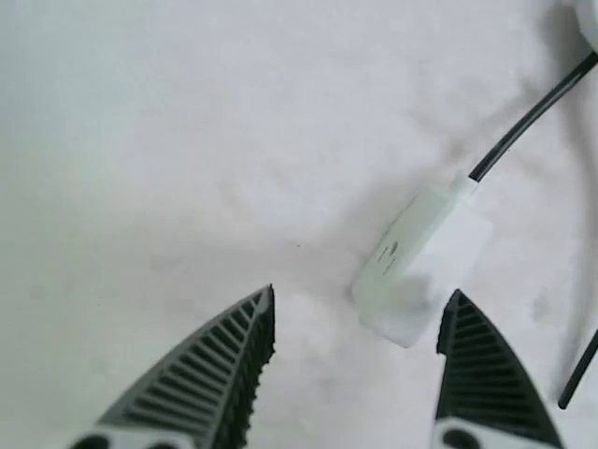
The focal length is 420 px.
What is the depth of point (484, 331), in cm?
10.3
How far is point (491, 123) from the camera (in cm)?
14.0
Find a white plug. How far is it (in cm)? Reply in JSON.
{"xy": [431, 248], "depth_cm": 14.0}
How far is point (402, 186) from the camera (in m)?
0.148
